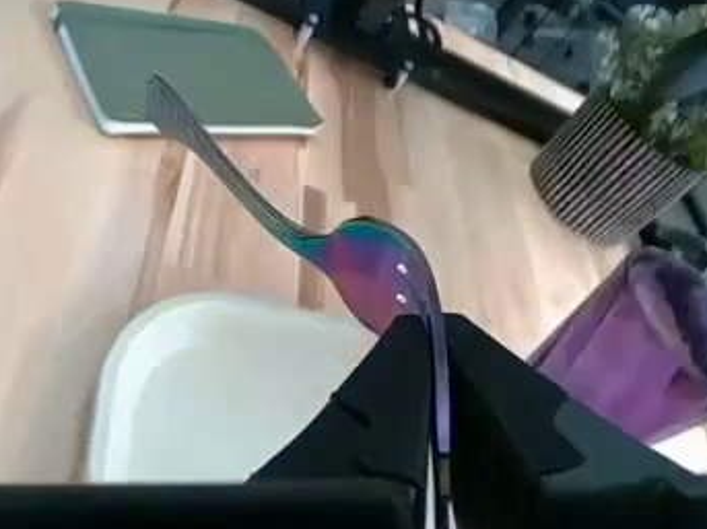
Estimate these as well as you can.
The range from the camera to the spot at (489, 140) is 707 mm.
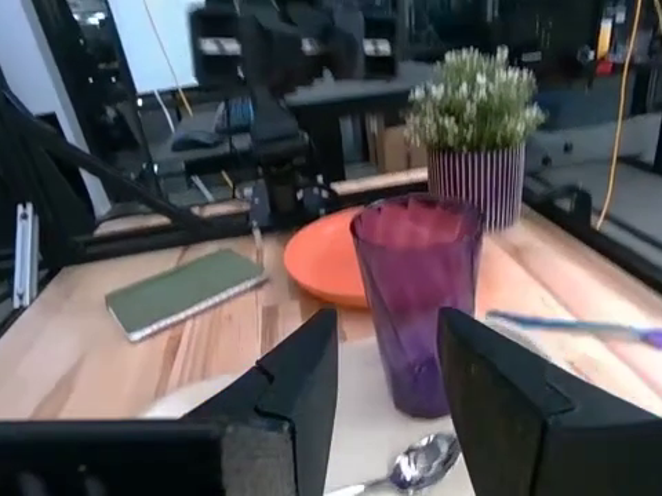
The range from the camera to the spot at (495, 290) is 491 mm.
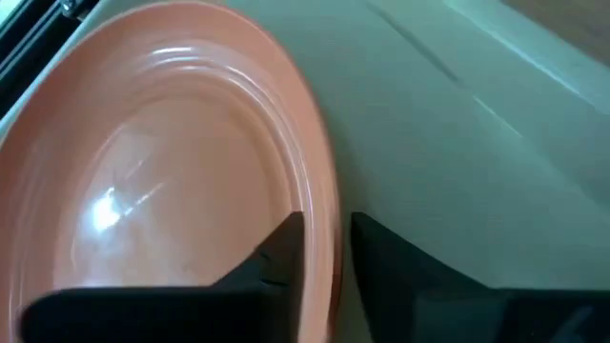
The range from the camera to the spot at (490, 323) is 39 mm.
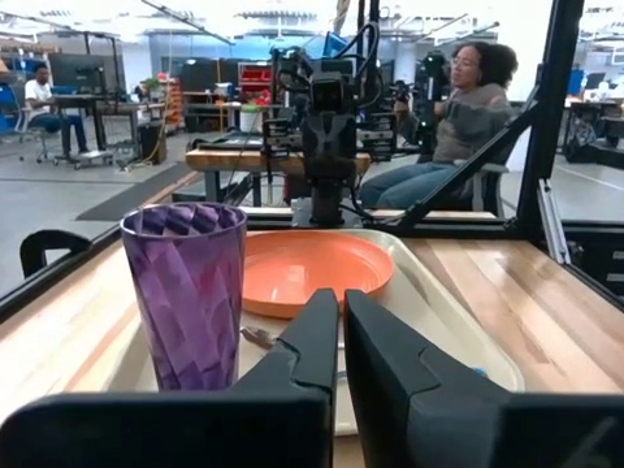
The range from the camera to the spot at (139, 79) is 5446 mm.
